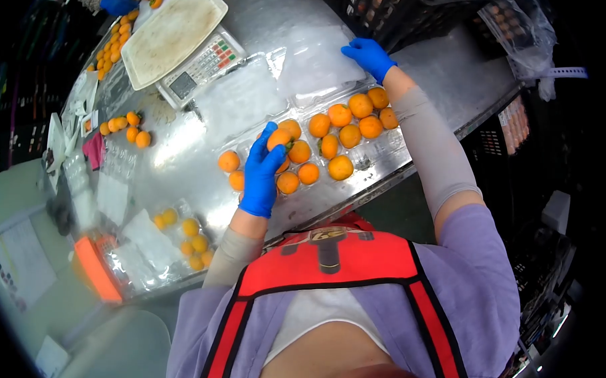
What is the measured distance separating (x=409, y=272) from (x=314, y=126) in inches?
13.49

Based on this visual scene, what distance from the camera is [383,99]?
40.4cm

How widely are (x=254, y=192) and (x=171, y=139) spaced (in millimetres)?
343

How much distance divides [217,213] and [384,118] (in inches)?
19.08

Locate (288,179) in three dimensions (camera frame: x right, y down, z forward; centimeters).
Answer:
(-3.3, -2.1, 45.9)

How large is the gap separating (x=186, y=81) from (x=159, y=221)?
0.405 m

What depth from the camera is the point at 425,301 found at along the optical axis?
0.537 feet

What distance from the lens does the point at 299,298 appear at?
20.7 cm

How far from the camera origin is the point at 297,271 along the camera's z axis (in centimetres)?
23.1

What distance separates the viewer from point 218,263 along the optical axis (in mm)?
346

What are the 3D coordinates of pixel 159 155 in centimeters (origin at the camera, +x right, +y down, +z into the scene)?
(-42.0, -9.5, 49.1)

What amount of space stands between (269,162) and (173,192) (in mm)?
379

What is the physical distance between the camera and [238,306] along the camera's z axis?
20.1 centimetres

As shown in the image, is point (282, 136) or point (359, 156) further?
point (359, 156)

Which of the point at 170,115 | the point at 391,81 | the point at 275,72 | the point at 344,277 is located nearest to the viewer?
the point at 344,277

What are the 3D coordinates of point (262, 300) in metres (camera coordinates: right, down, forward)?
(-0.043, 0.126, 0.203)

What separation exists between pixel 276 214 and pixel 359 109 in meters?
0.322

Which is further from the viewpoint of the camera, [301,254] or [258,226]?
[258,226]

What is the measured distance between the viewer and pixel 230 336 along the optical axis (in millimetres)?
167

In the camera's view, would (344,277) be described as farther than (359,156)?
No

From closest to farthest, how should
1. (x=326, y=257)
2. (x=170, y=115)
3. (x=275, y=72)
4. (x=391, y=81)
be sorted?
(x=326, y=257) < (x=391, y=81) < (x=275, y=72) < (x=170, y=115)

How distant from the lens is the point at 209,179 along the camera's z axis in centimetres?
49.9

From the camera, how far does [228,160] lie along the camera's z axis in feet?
1.471
